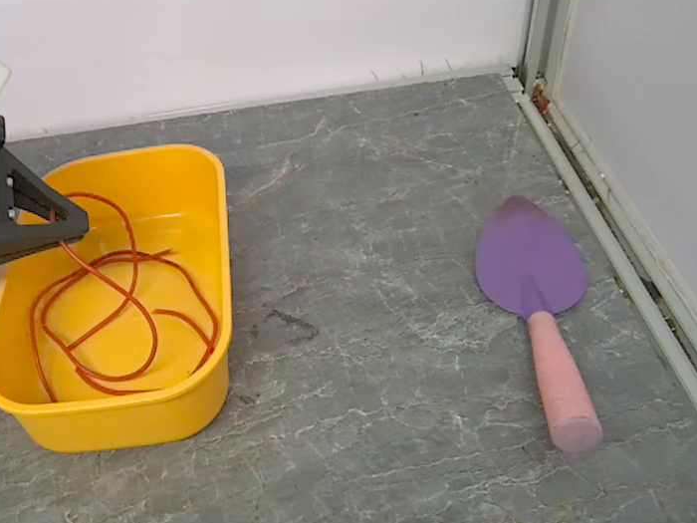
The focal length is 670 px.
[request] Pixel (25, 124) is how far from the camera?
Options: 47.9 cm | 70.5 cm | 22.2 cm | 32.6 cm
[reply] 70.5 cm
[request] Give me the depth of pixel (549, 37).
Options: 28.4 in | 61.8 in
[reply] 28.4 in
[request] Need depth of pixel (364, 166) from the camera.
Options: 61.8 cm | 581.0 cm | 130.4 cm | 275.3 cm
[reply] 61.8 cm
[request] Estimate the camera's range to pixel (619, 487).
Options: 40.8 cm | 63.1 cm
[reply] 40.8 cm
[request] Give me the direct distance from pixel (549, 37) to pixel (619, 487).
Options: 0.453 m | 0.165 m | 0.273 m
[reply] 0.453 m
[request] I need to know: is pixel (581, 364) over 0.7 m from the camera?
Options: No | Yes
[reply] No
